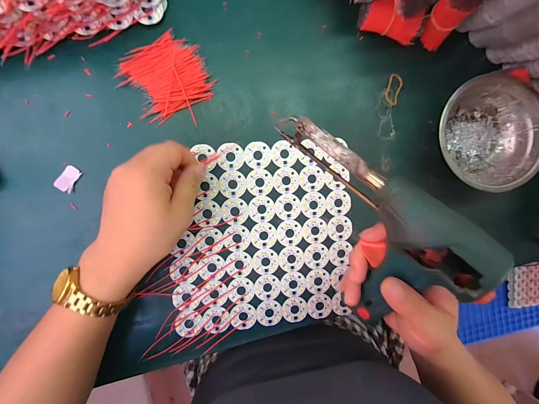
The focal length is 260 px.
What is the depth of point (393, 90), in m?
0.31
